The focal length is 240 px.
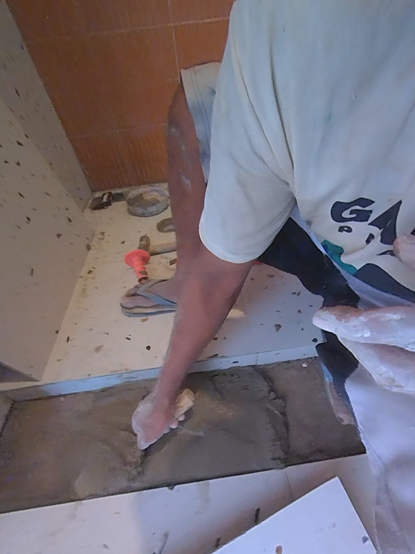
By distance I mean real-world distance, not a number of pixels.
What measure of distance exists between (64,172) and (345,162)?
1.263 meters

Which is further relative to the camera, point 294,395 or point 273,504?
point 294,395

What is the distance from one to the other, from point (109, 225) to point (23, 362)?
2.179 feet

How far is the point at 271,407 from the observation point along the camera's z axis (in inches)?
21.23

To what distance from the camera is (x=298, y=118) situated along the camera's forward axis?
6.05 inches

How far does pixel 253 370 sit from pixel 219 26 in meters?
1.170

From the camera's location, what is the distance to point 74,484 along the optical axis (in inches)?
18.33

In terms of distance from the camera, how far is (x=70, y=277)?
2.539 ft

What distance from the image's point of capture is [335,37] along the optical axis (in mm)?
123

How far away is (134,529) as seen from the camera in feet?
1.362

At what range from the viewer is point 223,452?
486mm

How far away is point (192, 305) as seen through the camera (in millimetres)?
358

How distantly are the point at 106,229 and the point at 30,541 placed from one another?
0.892m

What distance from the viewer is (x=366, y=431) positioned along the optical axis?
0.220 metres

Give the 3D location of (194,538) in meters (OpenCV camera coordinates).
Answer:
(-0.022, 0.440, 0.403)

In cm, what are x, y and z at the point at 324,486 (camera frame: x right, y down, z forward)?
(18.6, 33.4, 38.1)

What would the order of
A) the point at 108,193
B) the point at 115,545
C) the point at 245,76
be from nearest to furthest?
1. the point at 245,76
2. the point at 115,545
3. the point at 108,193

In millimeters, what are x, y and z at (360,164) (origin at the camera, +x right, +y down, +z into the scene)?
(105, -77, 162)

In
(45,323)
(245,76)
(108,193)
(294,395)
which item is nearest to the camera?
(245,76)

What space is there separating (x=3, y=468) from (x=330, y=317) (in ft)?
2.383

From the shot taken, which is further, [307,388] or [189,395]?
[307,388]

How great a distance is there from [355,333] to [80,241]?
0.940 meters

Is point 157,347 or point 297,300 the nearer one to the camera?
point 157,347
